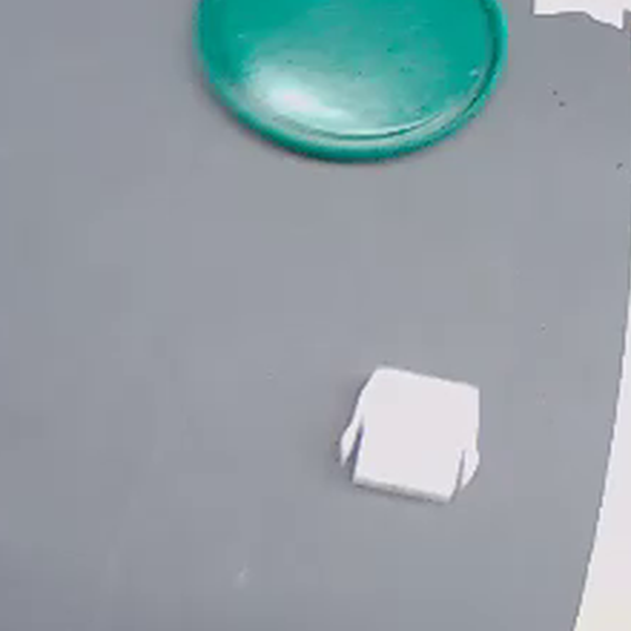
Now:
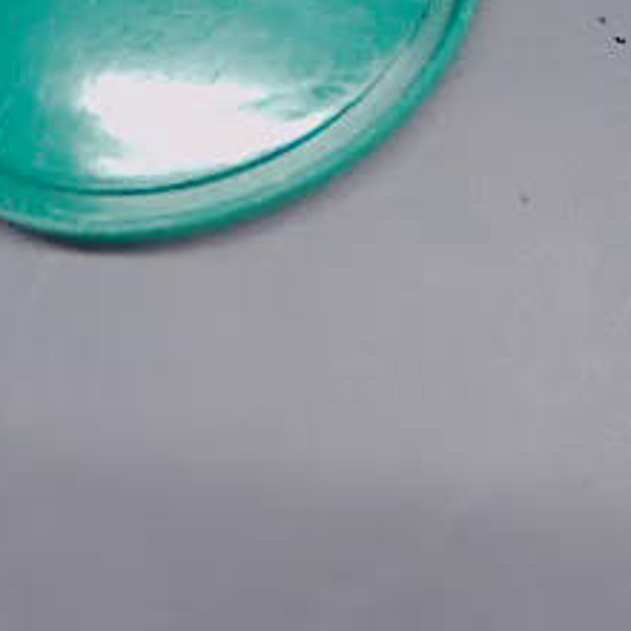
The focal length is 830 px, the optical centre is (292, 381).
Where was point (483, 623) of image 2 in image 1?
[476, 351]
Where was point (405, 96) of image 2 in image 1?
[458, 118]
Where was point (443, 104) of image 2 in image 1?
[473, 125]
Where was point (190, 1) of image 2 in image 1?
[362, 56]
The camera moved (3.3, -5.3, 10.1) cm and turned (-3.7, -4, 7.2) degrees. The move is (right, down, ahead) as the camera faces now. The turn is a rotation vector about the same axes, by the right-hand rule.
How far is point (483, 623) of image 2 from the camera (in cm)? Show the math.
Match in image 1: (476, 351)
Lens distortion: too large to triangulate
Depth by eye ≈ 8.6 cm
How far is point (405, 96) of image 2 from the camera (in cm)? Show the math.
Match in image 1: (458, 118)
Lens distortion: too large to triangulate
Depth by eye ≈ 8.7 cm
